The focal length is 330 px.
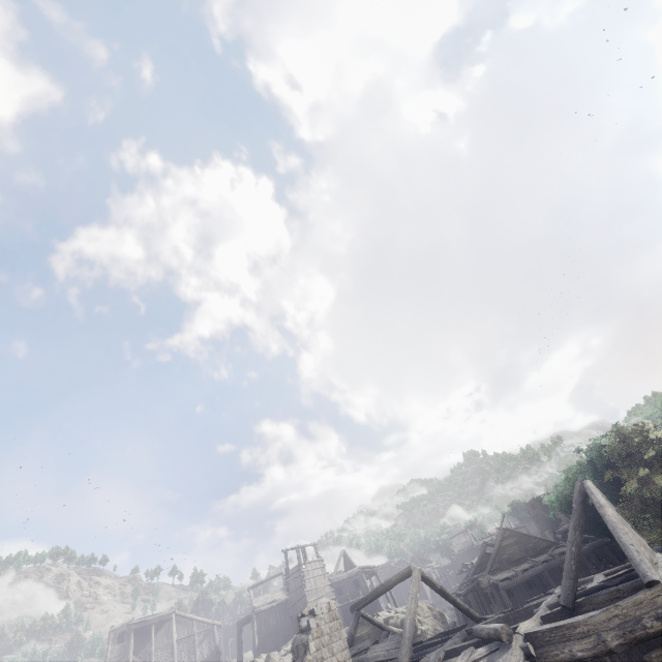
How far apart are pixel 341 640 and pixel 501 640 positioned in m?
5.88

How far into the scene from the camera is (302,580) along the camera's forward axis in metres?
35.4

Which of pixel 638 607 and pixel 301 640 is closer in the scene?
pixel 638 607

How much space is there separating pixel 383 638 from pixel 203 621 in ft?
139

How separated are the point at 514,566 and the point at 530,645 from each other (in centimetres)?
3007

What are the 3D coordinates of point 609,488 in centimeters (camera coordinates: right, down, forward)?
(2424, 1372, 2878)

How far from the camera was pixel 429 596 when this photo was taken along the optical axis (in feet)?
228

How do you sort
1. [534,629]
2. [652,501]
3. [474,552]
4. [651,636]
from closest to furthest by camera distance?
1. [651,636]
2. [534,629]
3. [652,501]
4. [474,552]

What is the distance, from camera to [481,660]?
10.4 metres

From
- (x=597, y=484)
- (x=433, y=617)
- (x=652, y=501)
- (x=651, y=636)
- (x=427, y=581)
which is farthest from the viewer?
(x=433, y=617)

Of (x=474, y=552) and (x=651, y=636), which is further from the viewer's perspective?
(x=474, y=552)

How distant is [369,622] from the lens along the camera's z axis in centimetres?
1870

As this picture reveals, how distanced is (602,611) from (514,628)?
14.2 feet

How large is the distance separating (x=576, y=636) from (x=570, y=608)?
232cm

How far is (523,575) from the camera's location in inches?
1230

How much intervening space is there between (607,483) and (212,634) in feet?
163

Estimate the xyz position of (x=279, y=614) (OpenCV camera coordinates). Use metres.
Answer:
(-6.28, 34.82, 40.59)

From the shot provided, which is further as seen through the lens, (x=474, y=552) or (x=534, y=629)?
(x=474, y=552)

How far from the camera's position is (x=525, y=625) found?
37.2 feet

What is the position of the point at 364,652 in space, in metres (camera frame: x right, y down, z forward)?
(1.52, 14.55, 14.99)

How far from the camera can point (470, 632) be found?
54.2ft

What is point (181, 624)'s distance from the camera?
4300 centimetres

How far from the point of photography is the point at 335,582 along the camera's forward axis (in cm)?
4353
